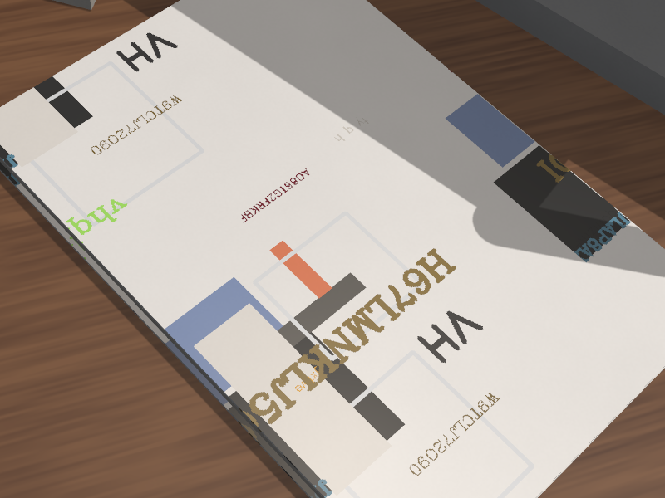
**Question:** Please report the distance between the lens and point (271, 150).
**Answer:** Approx. 30.7 cm.

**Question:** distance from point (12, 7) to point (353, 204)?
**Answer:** Approx. 12.5 cm.

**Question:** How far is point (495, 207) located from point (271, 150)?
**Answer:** Approx. 6.4 cm.

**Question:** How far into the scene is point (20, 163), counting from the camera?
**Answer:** Approx. 29.6 cm.

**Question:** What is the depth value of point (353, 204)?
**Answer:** Approx. 30.1 cm.

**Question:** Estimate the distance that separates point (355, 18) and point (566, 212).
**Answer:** Approx. 8.8 cm.

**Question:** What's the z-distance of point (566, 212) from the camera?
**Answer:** Approx. 30.7 cm.

